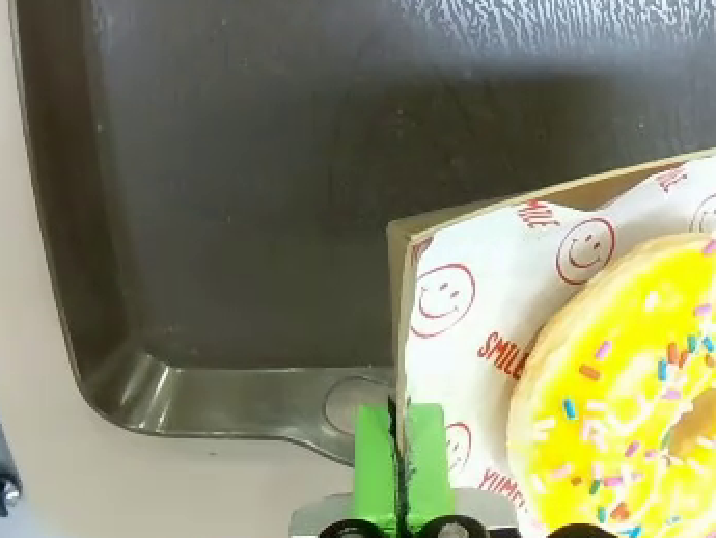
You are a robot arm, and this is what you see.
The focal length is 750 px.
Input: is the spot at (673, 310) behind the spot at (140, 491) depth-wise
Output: No.
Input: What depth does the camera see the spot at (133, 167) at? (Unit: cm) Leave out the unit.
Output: 28.6
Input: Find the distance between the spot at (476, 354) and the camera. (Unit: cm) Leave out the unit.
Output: 15.7
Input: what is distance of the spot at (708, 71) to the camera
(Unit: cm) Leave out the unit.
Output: 25.5
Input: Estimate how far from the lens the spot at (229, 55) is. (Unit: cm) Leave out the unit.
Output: 26.7
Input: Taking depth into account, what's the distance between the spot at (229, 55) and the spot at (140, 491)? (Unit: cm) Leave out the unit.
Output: 21.4
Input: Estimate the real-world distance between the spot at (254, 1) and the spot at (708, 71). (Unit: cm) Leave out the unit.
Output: 17.2
